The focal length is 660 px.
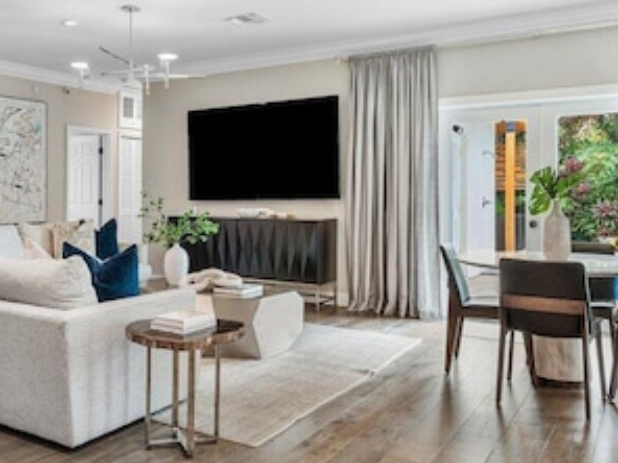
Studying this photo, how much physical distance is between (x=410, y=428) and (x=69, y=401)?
1.67 meters

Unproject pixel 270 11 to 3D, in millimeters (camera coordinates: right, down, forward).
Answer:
(-330, -1780, 5347)

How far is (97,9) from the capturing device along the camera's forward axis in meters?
5.01

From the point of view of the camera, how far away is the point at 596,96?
6.01 meters

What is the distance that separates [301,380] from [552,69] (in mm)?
3573

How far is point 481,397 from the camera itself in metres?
4.05

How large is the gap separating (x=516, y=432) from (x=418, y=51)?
392 cm

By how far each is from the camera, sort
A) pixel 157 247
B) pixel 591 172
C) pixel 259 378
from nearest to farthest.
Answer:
pixel 259 378 → pixel 591 172 → pixel 157 247

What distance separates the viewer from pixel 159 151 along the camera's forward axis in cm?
789

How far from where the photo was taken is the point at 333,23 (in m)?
5.87

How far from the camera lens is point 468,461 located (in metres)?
3.09

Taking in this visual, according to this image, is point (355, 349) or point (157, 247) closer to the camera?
point (355, 349)

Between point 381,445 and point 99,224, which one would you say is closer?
point 381,445

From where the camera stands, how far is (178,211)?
7.76 m

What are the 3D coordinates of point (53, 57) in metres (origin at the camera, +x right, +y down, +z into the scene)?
(-2.71, -1.86, 6.63)

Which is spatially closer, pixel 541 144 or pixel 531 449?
pixel 531 449

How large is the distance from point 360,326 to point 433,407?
2.15 metres

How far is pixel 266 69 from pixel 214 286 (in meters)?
3.37

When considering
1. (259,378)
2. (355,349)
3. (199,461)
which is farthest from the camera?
(355,349)

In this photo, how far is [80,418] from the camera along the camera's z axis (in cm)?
281

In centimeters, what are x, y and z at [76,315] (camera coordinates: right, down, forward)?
(-102, 37, 277)

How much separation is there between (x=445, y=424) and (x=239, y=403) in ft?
3.41

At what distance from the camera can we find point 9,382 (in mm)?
2902
